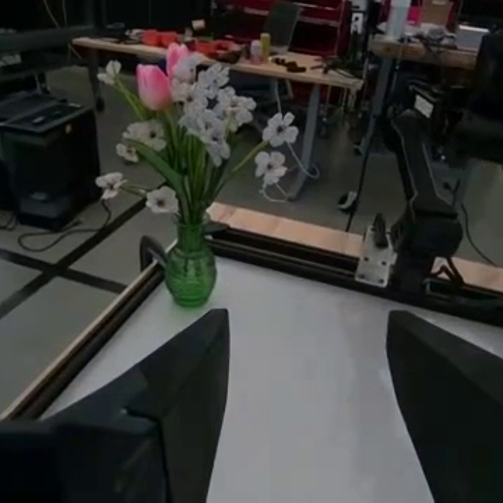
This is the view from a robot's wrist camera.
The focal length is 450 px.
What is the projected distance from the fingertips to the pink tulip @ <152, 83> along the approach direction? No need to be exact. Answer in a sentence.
Along the gripper's pointing direction, the pink tulip @ <152, 83> lies ahead of the fingertips by 38cm.
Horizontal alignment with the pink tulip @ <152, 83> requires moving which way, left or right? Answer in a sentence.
Relative to my fingers, the pink tulip @ <152, 83> is on my left.
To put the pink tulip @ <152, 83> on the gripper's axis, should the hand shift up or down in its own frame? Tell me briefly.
Shift up.
